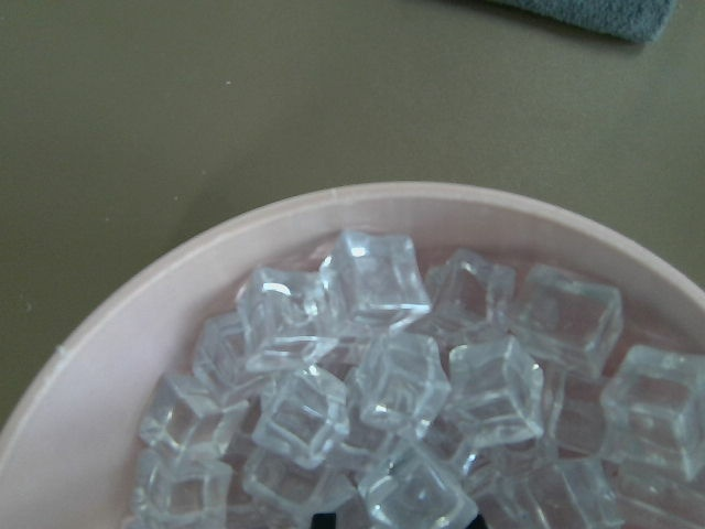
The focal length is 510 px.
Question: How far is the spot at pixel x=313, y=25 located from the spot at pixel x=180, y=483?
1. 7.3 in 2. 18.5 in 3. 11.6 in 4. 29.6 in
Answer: 1. 7.3 in

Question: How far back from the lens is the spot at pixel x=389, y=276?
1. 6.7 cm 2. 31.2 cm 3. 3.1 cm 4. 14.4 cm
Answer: 4. 14.4 cm

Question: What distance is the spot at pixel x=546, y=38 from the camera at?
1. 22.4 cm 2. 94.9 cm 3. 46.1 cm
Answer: 1. 22.4 cm

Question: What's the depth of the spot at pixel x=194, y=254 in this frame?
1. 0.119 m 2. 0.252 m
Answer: 1. 0.119 m

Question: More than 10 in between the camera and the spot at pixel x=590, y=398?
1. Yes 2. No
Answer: 2. No

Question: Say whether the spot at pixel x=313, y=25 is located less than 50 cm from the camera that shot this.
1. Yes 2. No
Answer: 1. Yes

